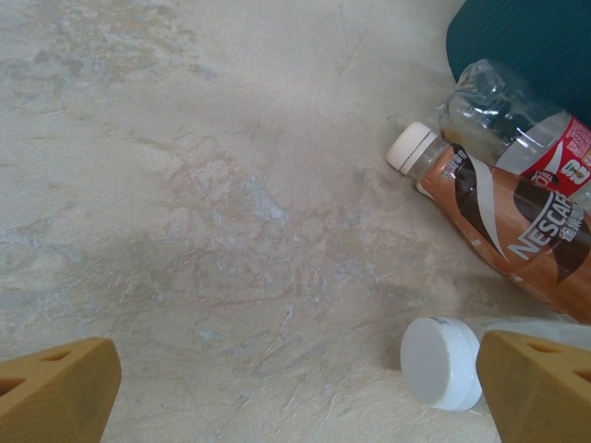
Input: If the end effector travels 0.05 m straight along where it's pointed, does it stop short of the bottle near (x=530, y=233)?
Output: Yep
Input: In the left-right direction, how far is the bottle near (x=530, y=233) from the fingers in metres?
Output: Right by 0.131 m
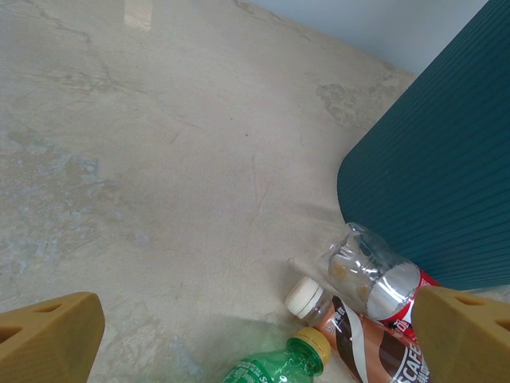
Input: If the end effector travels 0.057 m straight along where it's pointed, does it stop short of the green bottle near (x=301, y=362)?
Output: Yep
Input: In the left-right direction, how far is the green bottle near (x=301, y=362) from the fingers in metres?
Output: Right by 0.034 m
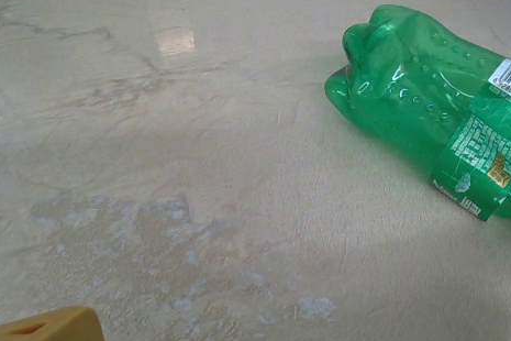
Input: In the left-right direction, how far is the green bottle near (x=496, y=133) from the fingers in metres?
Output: Right by 0.079 m
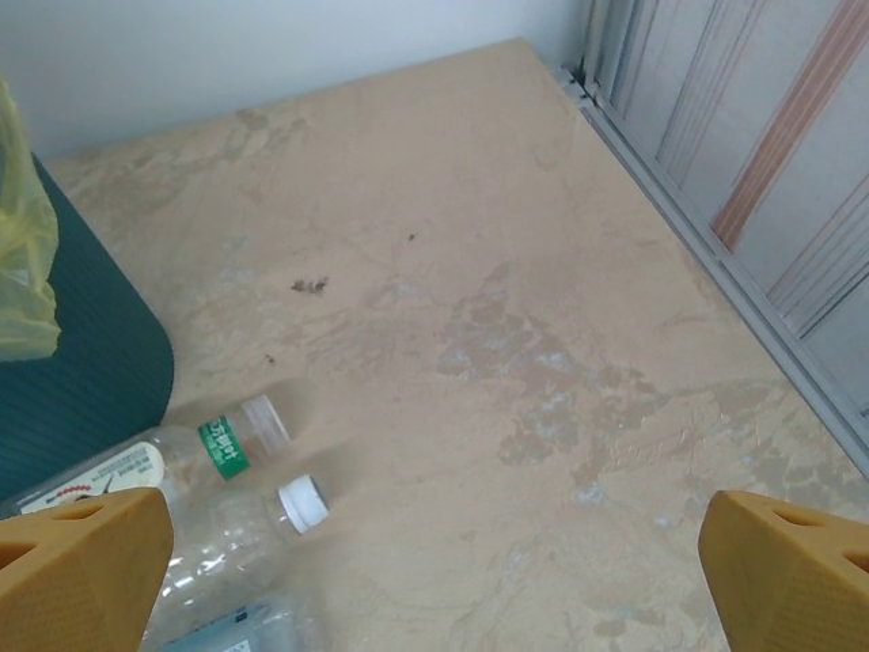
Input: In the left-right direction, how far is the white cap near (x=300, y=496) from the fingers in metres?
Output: Left by 0.081 m
